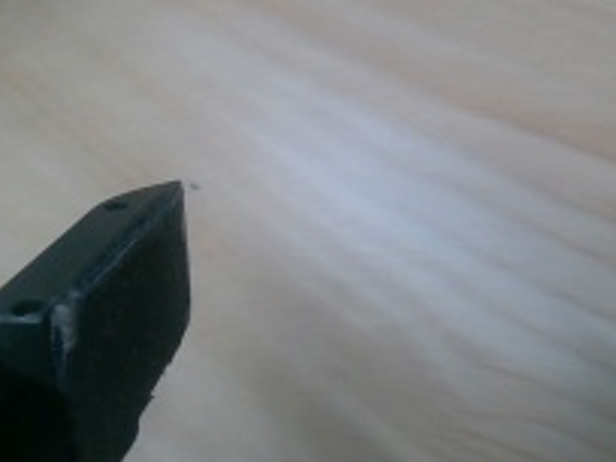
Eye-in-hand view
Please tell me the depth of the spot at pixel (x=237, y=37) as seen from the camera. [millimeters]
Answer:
~185 millimeters.
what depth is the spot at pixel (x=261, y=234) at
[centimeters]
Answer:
~14.8 centimeters.
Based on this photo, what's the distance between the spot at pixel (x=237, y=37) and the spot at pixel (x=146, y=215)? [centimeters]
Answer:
~11.2 centimeters.
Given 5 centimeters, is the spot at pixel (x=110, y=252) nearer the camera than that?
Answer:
No.
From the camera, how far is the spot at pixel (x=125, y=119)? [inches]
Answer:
~6.9 inches.
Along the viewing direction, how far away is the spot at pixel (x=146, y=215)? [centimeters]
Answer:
~8.7 centimeters.
